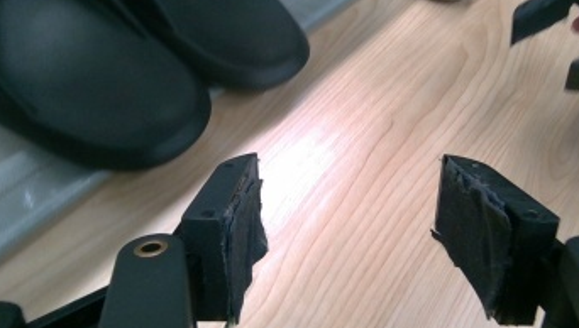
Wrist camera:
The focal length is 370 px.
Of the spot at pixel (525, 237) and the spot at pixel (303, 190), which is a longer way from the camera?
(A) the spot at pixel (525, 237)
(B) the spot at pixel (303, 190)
B
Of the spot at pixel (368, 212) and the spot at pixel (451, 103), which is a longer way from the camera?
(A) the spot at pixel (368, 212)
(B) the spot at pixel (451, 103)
B
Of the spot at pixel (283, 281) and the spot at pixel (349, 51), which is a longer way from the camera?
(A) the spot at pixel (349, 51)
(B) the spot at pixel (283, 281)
A
